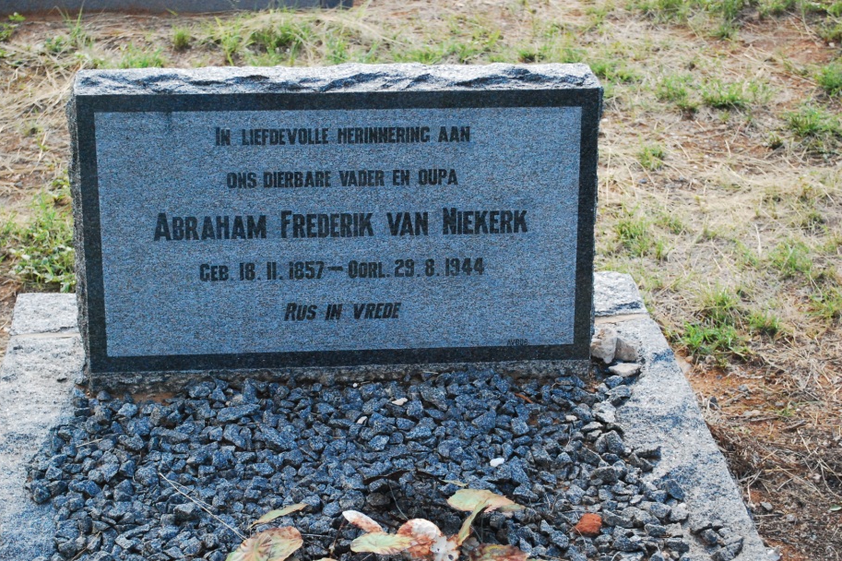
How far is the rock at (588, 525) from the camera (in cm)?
213.3
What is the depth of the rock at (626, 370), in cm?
247.6
